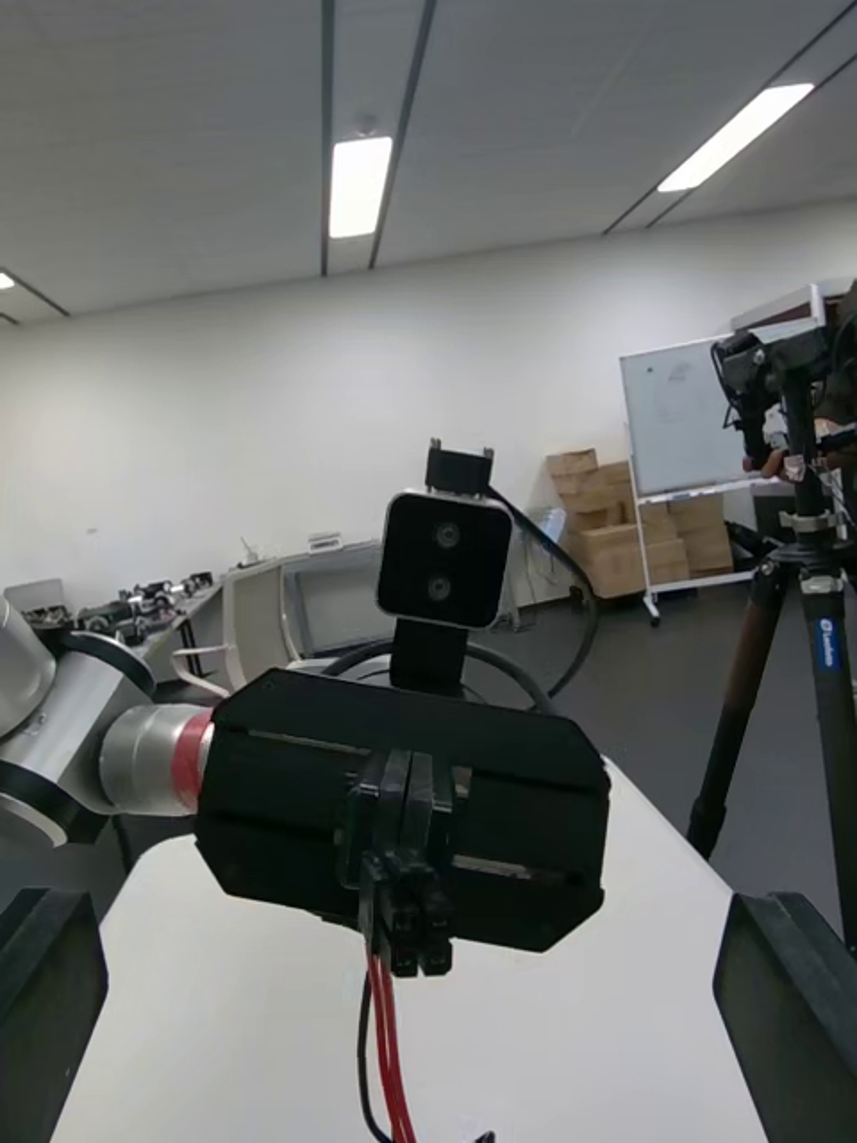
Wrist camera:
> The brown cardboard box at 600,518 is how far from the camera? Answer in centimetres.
501.0
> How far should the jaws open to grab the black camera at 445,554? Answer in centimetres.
4.0
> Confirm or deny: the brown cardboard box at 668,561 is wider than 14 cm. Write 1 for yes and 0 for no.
1
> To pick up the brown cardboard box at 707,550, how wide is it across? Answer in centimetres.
31.6
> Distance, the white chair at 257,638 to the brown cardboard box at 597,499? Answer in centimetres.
284.2
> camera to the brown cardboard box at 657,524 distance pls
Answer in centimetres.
476.6
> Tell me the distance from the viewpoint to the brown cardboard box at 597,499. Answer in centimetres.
491.4
